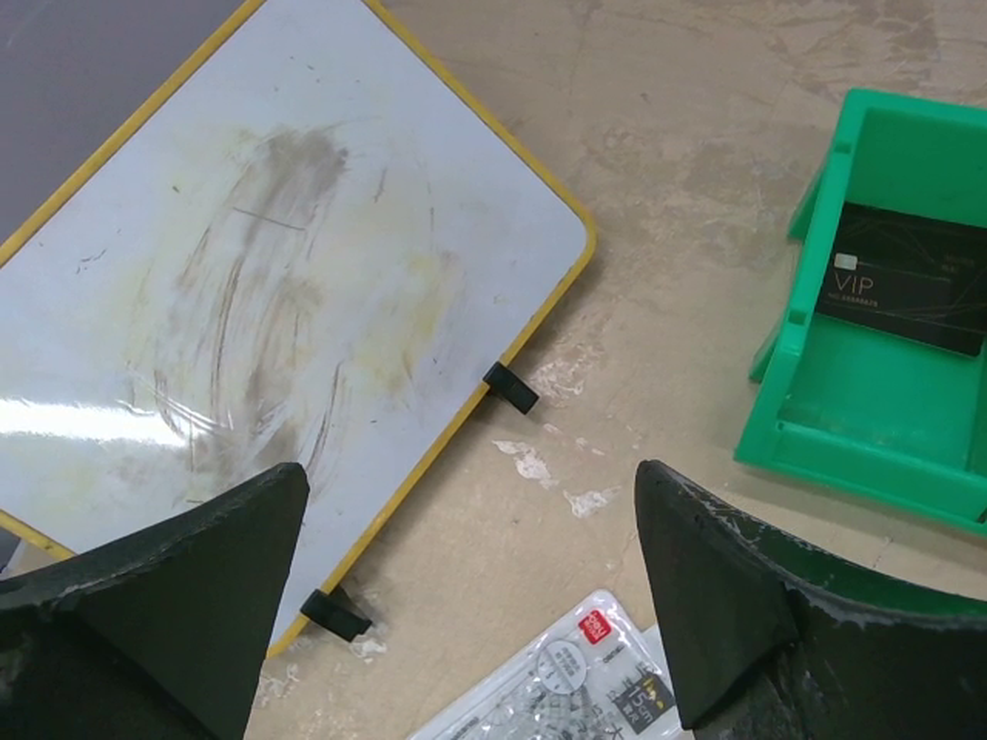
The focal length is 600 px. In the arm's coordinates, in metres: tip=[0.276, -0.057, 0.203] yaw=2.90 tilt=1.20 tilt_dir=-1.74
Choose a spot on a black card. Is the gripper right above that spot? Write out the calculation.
Black card: at (906, 276)
Spot straight below the gripper: (546, 543)
Gap right in the image: about 0.201 m
Gap up in the image: about 0.134 m
Image right, in the arm's axes = (cos(yaw), sin(yaw)) = (cos(2.90), sin(2.90)) = (-0.971, 0.239)
Image up, in the arm's axes = (-sin(yaw), cos(yaw)) = (-0.239, -0.971)
Move = gap right * image right + gap up * image up = 0.201 * (-0.971, 0.239) + 0.134 * (-0.239, -0.971) = (-0.227, -0.082) m
New position = tip + move = (0.276, -0.057) + (-0.227, -0.082) = (0.049, -0.139) m
Length of the move = sqrt((-0.227)^2 + (-0.082)^2) = 0.241 m
Lined up (within 0.02 m)? 0.241 >= 0.02, so no
